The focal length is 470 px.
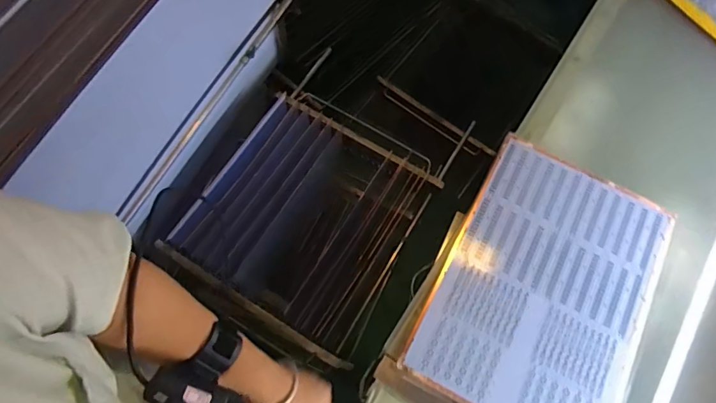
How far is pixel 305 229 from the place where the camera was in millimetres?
1114

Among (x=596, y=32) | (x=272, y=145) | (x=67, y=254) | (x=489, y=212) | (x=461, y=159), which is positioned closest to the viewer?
(x=67, y=254)

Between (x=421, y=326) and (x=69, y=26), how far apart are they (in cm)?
64.1

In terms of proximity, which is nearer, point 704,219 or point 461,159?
point 704,219

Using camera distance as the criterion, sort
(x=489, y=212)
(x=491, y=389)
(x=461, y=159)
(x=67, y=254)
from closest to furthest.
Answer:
(x=67, y=254)
(x=491, y=389)
(x=489, y=212)
(x=461, y=159)

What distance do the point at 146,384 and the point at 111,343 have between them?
2.00 inches

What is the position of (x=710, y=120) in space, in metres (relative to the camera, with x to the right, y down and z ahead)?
(0.643, -0.148, 0.853)

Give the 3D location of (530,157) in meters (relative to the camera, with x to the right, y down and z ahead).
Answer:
(0.263, -0.067, 0.711)

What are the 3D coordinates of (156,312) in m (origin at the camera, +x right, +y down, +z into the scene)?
(-0.191, 0.105, 0.442)

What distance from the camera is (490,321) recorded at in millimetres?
627

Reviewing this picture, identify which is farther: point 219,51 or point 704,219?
point 704,219

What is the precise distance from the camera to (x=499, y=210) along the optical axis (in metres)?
0.68

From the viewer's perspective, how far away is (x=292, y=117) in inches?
39.05

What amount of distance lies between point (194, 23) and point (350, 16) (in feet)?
1.84

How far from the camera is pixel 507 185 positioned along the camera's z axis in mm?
697

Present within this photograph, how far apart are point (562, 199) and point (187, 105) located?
66.4 cm

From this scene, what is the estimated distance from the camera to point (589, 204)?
2.250 ft

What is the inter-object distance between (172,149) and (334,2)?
2.244ft

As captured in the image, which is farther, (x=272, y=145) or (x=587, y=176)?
(x=272, y=145)

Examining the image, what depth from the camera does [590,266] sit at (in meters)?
0.66

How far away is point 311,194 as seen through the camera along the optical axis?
108.1cm

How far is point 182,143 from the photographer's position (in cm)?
88.0

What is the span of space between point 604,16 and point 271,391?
0.82 meters
